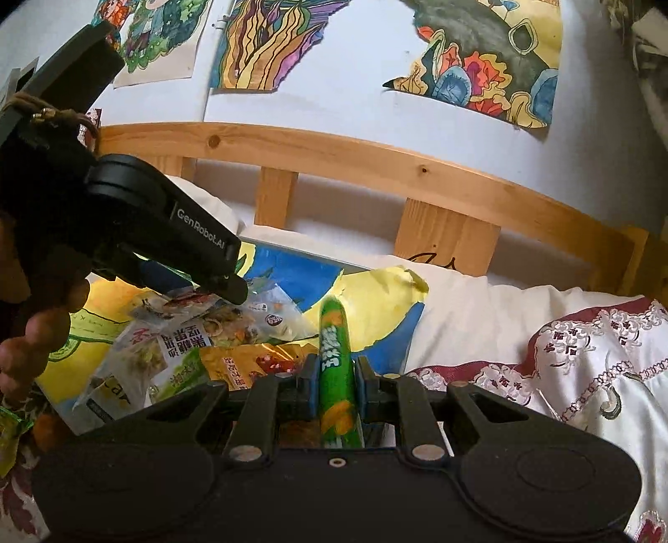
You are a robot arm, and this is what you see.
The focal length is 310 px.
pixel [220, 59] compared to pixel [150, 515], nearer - pixel [150, 515]
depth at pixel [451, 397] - 0.084 m
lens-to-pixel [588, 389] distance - 0.145 m
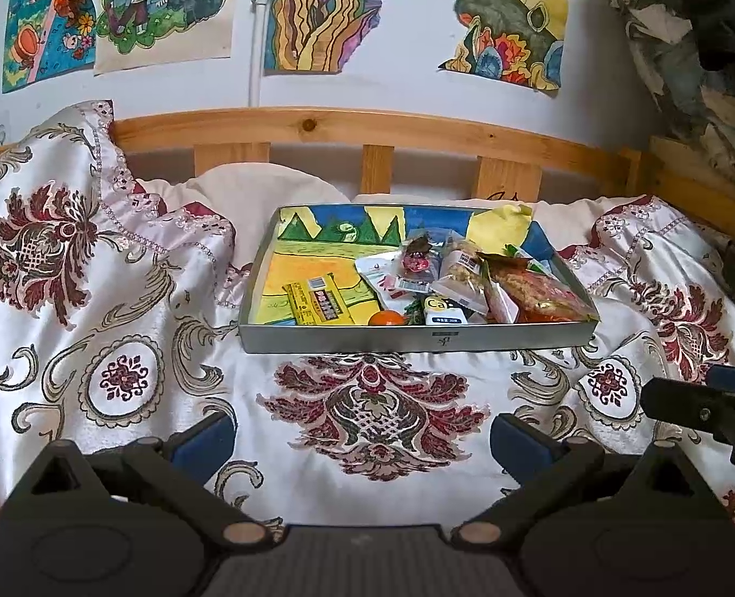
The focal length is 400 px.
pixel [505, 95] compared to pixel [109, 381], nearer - pixel [109, 381]
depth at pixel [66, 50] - 0.464 m
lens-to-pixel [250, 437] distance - 0.258 m
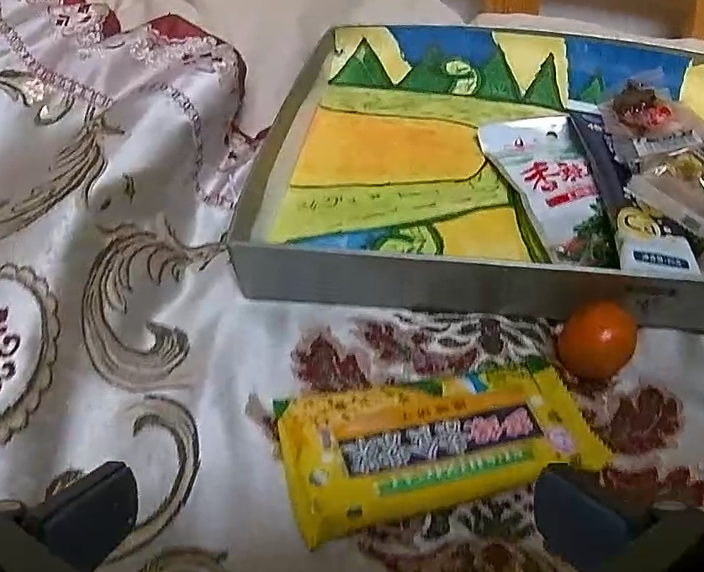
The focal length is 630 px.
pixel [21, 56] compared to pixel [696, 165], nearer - pixel [696, 165]
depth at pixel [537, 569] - 0.177 m
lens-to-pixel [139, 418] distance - 0.215 m
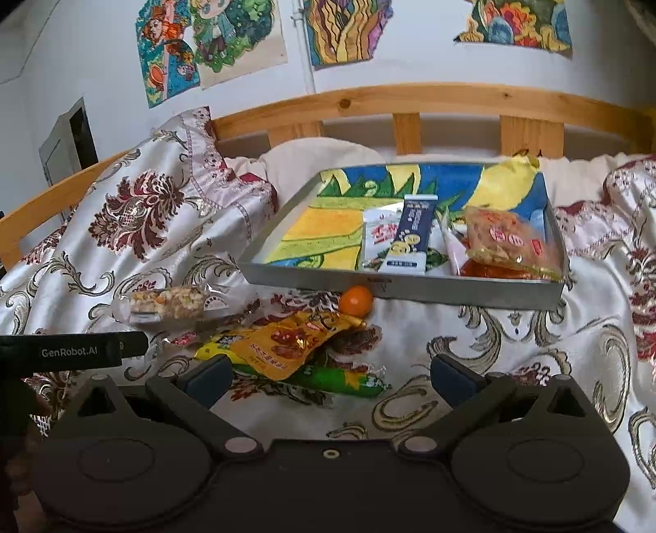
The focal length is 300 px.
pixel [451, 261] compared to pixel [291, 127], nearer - pixel [451, 261]
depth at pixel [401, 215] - 0.360 m
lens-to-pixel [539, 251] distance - 0.217 m
